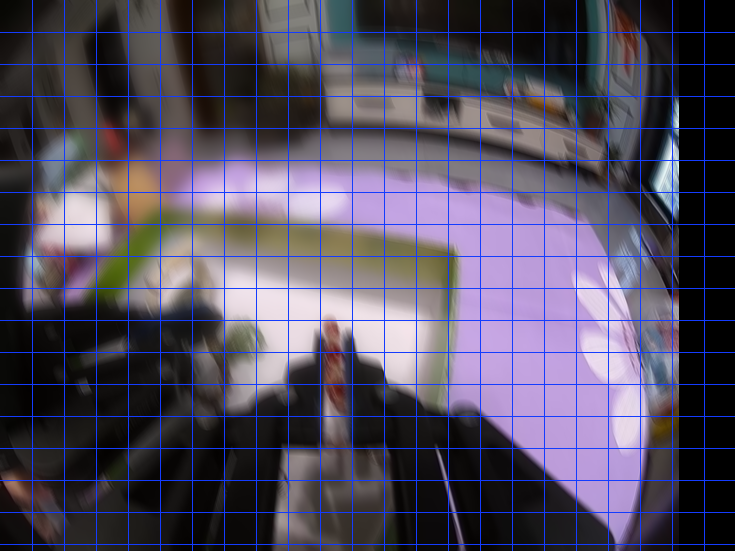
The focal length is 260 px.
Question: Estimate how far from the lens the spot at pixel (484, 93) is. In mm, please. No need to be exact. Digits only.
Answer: 1090

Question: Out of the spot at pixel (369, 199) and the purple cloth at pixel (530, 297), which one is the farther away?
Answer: spot at pixel (369, 199)

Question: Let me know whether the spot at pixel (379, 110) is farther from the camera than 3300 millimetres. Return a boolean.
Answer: false

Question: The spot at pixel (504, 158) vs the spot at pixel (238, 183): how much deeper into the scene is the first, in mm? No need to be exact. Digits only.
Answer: 939

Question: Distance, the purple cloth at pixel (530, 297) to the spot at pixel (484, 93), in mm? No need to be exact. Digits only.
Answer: 1601

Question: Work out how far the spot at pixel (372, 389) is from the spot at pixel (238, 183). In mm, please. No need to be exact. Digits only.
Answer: 369

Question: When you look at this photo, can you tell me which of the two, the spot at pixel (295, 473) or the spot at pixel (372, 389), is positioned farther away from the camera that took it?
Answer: spot at pixel (295, 473)

